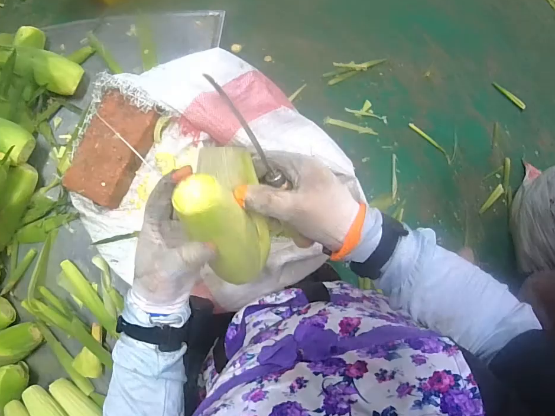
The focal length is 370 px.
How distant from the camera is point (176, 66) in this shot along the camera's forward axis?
2.070 ft

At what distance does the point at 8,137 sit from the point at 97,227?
25.3 cm

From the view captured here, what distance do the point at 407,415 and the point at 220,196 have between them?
217mm

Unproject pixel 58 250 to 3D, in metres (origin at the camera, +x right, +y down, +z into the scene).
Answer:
(-0.412, 0.073, 0.599)

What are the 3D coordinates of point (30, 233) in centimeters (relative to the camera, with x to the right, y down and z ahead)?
(-46.6, 3.5, 58.0)

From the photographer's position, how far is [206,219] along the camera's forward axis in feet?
0.969

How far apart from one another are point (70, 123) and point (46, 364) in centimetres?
49.5

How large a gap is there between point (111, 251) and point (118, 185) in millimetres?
113

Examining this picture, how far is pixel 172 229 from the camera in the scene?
1.170ft

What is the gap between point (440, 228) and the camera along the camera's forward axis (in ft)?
4.818

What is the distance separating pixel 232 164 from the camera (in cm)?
33.5

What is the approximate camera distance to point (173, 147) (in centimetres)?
60.3

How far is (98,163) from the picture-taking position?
563 millimetres

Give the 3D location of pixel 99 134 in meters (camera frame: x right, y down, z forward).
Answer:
(-0.302, -0.138, 0.574)

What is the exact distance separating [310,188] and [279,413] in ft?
0.630

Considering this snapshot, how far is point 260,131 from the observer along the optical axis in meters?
0.694

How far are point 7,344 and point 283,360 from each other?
58.1 cm

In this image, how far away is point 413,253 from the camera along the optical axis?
34.0cm
